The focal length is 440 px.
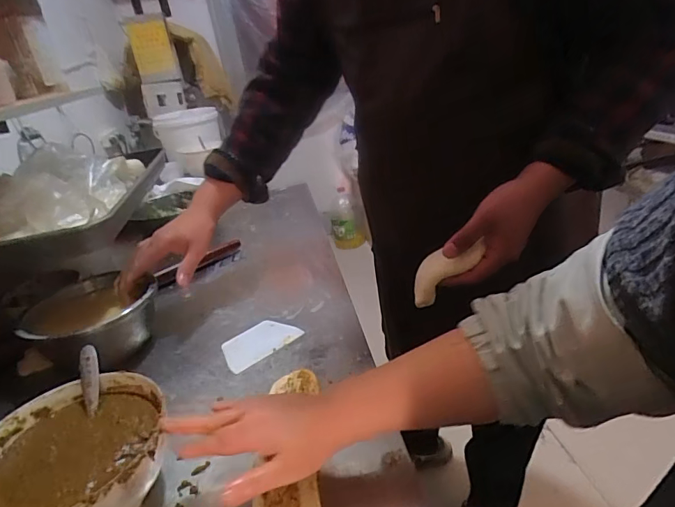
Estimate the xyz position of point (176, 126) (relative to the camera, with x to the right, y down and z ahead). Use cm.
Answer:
(-72.5, -57.1, 198.9)

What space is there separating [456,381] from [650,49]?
603mm

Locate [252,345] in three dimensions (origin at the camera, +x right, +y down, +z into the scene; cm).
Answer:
(-12.6, 13.5, 65.1)

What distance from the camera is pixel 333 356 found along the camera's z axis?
0.60 m

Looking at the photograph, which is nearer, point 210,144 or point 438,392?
point 438,392

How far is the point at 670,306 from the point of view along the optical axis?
0.795 feet

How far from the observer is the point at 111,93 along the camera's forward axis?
219.9 centimetres

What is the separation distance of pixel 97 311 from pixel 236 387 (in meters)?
0.33

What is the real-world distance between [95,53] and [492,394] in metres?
2.43

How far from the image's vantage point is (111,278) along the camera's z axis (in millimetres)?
756

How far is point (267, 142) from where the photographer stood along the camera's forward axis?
0.80 m

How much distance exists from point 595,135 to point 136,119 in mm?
2025

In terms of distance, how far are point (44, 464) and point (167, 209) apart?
3.086ft

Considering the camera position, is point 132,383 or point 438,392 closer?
point 438,392

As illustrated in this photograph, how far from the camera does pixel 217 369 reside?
0.61 m

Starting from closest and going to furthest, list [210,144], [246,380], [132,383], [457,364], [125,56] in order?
[457,364]
[132,383]
[246,380]
[210,144]
[125,56]

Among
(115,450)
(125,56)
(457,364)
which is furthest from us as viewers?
(125,56)

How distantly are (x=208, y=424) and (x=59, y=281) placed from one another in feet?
2.04

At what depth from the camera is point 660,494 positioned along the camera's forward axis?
221mm

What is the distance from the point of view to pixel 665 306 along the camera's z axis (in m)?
0.24

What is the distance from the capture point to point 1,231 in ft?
2.29

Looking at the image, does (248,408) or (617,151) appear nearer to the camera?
(248,408)

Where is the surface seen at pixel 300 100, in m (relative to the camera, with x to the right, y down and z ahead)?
(-0.067, -0.281, 0.809)
